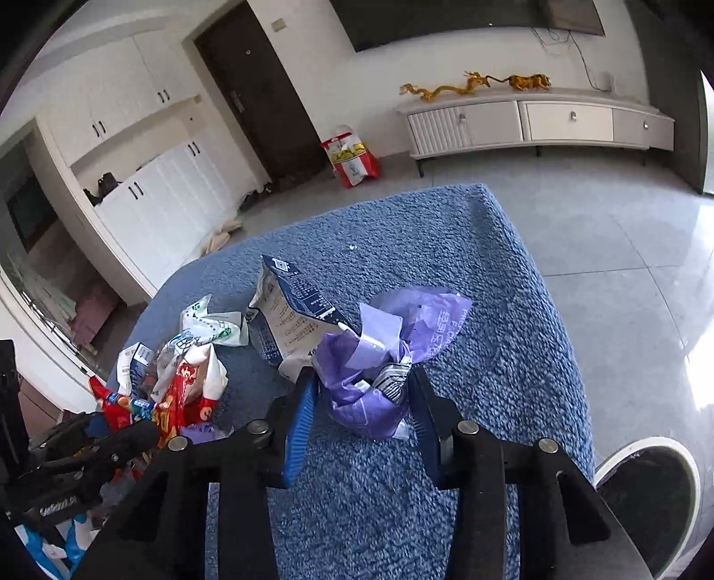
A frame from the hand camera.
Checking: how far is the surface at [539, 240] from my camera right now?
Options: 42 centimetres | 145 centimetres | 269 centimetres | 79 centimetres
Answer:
79 centimetres
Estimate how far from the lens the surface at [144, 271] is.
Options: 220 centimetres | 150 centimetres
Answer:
150 centimetres
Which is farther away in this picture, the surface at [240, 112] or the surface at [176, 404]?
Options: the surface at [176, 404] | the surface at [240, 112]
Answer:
the surface at [240, 112]
